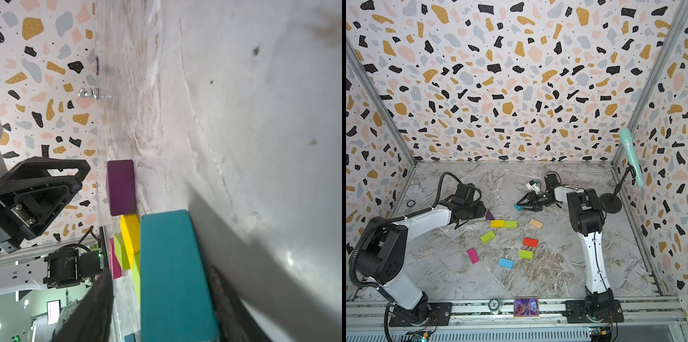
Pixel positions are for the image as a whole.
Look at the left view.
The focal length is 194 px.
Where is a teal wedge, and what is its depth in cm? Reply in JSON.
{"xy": [169, 250], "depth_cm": 9.5}
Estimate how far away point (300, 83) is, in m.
0.053
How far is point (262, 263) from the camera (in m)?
0.068
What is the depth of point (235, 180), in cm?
7.8
